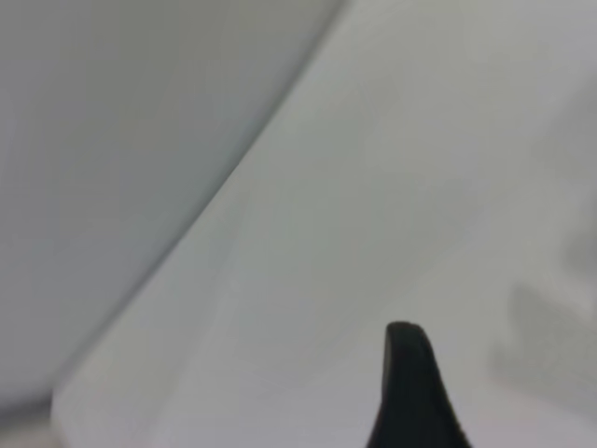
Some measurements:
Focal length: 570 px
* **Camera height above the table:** 38 centimetres
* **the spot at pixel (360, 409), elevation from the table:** 0 centimetres
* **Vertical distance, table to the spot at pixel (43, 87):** 17 centimetres
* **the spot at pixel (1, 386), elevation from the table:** 6 centimetres
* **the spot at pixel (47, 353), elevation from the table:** 4 centimetres
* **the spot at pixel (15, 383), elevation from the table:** 5 centimetres
